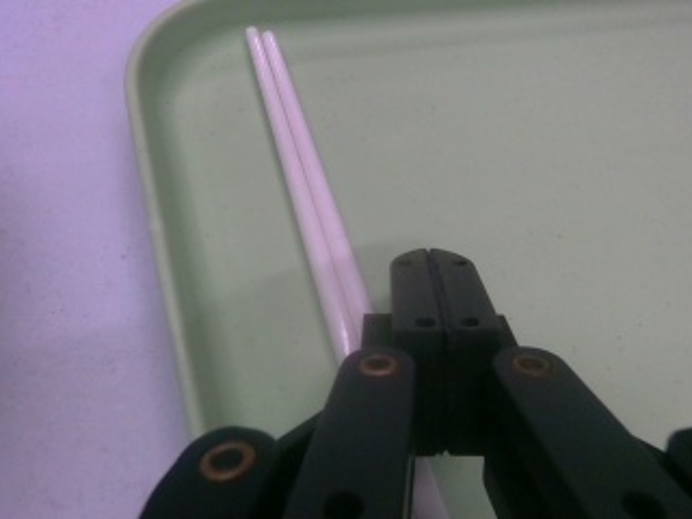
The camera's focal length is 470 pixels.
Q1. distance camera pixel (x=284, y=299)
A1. It's 110 millimetres away.

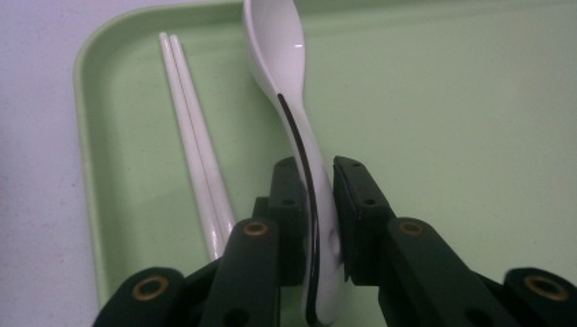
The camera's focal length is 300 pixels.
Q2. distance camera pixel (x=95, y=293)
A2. It's 93 millimetres away.

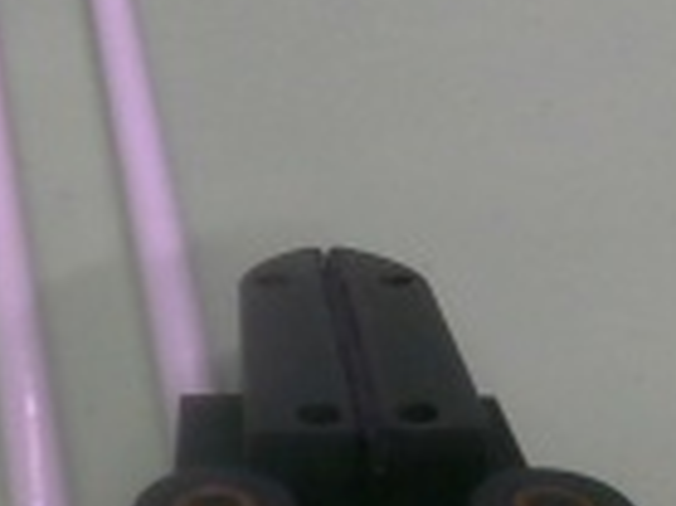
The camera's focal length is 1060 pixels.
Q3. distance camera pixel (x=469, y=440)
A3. It's 76 millimetres away.

